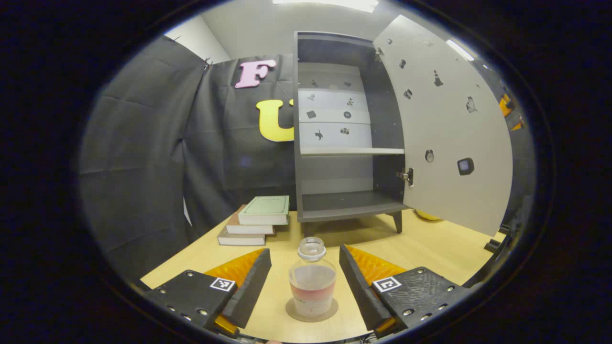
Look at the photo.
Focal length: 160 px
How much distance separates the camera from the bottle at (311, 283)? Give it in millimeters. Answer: Close to 138 millimeters.
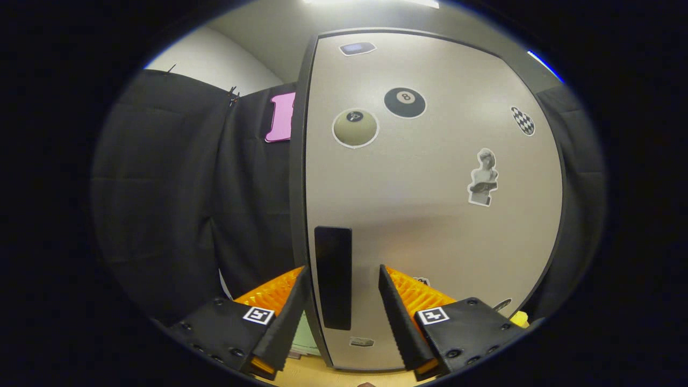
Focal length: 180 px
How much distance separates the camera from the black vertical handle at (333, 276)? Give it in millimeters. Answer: Close to 157 millimeters.
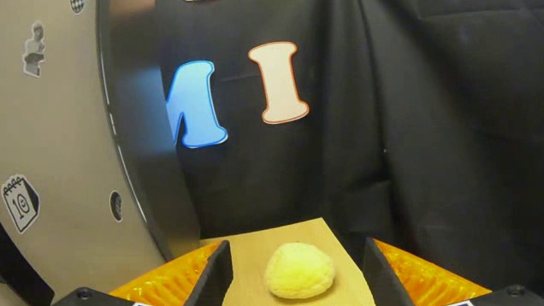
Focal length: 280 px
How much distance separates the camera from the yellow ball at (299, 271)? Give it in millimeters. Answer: Close to 233 millimeters.
